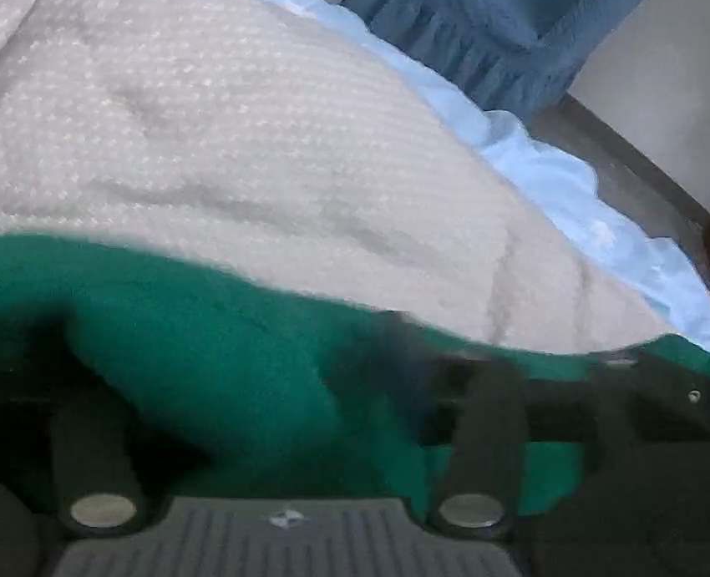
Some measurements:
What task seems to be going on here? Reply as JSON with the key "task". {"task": "handling or arranging cloth covers, possibly making a bed"}
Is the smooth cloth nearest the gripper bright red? No, the cloth nearest the gripper is green.
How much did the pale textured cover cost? I can't tell its price from the photo.
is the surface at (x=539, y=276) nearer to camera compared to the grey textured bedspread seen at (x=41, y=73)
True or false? False.
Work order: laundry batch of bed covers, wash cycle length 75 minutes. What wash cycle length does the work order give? 75 minutes
